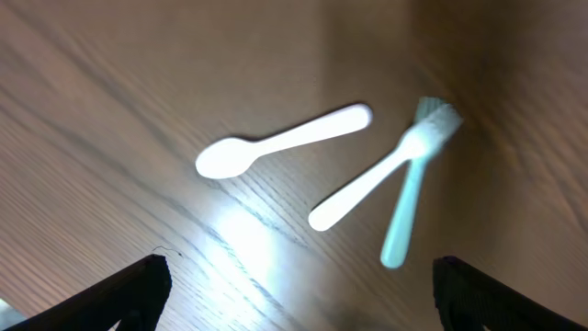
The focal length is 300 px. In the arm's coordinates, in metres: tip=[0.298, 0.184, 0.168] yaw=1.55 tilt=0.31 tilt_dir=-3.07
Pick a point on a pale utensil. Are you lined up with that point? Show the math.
Pale utensil: pixel (432, 131)
Spot straight below the gripper: (301, 173)
Gap right in the picture ~ 0.113 m
Gap up in the picture ~ 0.040 m
Picture right, in the arm's axes = (cos(yaw), sin(yaw)) = (cos(1.55), sin(1.55)) = (0.021, 1.000)
Picture up, in the arm's axes = (-sin(yaw), cos(yaw)) = (-1.000, 0.021)
Move = gap right * picture right + gap up * picture up = 0.113 * (0.021, 1.000) + 0.040 * (-1.000, 0.021) = (-0.038, 0.114) m
Goal = tip + move = (0.298, 0.184) + (-0.038, 0.114) = (0.260, 0.298) m
Length of the move = sqrt((-0.038)**2 + 0.114**2) = 0.120 m
Lined up (within 0.02 m)? 0.120 >= 0.02, so no
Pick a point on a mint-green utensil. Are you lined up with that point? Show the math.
Mint-green utensil: pixel (395, 249)
Spot straight below the gripper: (301, 173)
Gap right in the picture ~ 0.089 m
Gap up in the picture ~ -0.071 m
Picture right, in the arm's axes = (cos(yaw), sin(yaw)) = (cos(1.55), sin(1.55)) = (0.021, 1.000)
Picture up, in the arm's axes = (-sin(yaw), cos(yaw)) = (-1.000, 0.021)
Move = gap right * picture right + gap up * picture up = 0.089 * (0.021, 1.000) + (-0.071) * (-1.000, 0.021) = (0.073, 0.088) m
Goal = tip + move = (0.298, 0.184) + (0.073, 0.088) = (0.371, 0.272) m
Length of the move = sqrt(0.073**2 + 0.088**2) = 0.114 m
Lined up (within 0.02 m)? 0.114 >= 0.02, so no
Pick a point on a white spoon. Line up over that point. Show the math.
White spoon: pixel (225, 159)
Spot straight below the gripper: (301, 173)
Gap right in the picture ~ -0.070 m
Gap up in the picture ~ 0.013 m
Picture right, in the arm's axes = (cos(yaw), sin(yaw)) = (cos(1.55), sin(1.55)) = (0.021, 1.000)
Picture up, in the arm's axes = (-sin(yaw), cos(yaw)) = (-1.000, 0.021)
Move = gap right * picture right + gap up * picture up = -0.070 * (0.021, 1.000) + 0.013 * (-1.000, 0.021) = (-0.014, -0.070) m
Goal = tip + move = (0.298, 0.184) + (-0.014, -0.070) = (0.284, 0.114) m
Length of the move = sqrt((-0.014)**2 + (-0.070)**2) = 0.071 m
Lined up to begin with (within 0.02 m)? 0.071 >= 0.02, so no
